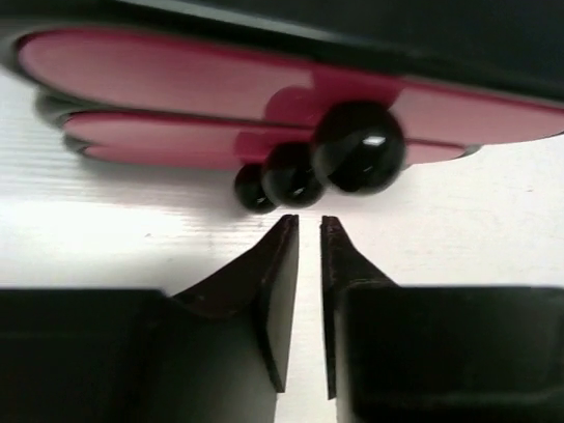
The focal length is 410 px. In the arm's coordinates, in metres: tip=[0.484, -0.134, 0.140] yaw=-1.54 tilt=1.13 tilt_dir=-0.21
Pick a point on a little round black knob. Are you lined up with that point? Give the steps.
Little round black knob: at (250, 193)
Where the gripper would land, going straight down: (230, 238)
Offset right in the image ≈ 0.000 m
Offset up in the image ≈ 0.023 m
Image right, in the arm's axes = (cos(yaw), sin(yaw)) = (cos(-1.54), sin(-1.54)) = (0.031, -1.000)
Image up, in the arm's axes = (-sin(yaw), cos(yaw)) = (1.000, 0.031)
Move = offset right × image right + offset up × image up = 0.000 × (0.031, -1.000) + 0.023 × (1.000, 0.031) = (0.023, 0.001) m
Target = tip + move = (0.484, -0.134) + (0.023, 0.001) = (0.507, -0.133) m
Distance to move = √(0.023² + 0.001²) = 0.023 m
Lined up (within 0.02 m)? 0.023 ≥ 0.02, so no
